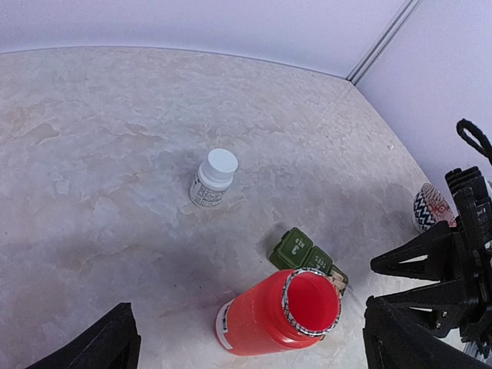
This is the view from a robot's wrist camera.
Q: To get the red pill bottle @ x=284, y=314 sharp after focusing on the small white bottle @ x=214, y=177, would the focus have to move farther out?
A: No
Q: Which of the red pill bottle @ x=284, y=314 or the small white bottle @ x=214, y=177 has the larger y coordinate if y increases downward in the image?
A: The red pill bottle
